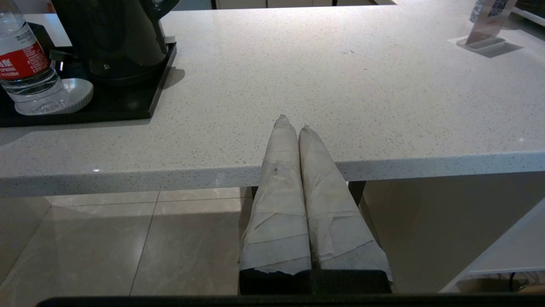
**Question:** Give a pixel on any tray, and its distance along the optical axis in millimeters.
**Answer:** [128, 108], 402 millimeters

